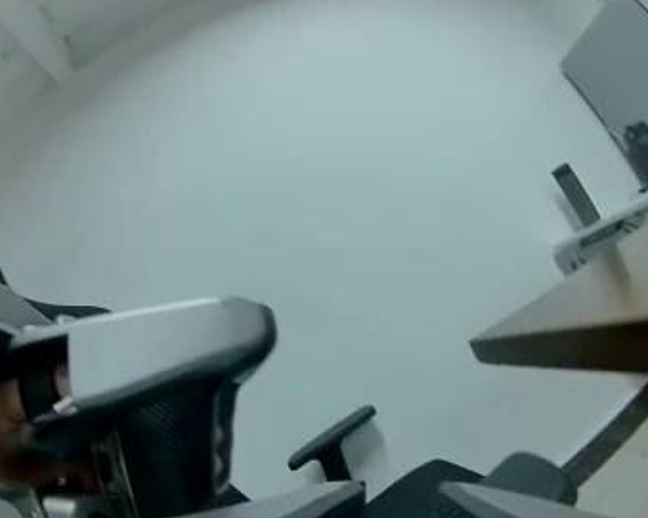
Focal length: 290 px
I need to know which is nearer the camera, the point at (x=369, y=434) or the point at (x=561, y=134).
Of the point at (x=369, y=434) and the point at (x=561, y=134), the camera is closer to the point at (x=369, y=434).
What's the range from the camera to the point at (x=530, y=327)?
Relative to the camera, the point at (x=530, y=327) sits at a depth of 14.9 centimeters.
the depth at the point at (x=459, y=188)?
The z-distance from the camera to the point at (x=459, y=188) is 83.5 centimeters.
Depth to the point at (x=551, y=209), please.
Measured from the camera, the point at (x=551, y=209) is 78.4 centimeters away.
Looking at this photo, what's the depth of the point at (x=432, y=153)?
Along the camera's viewing axis, the point at (x=432, y=153) is 88.3 centimeters out.
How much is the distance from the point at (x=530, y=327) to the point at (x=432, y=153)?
From the point at (x=530, y=327) to the point at (x=432, y=153) it is 85.2 centimeters.
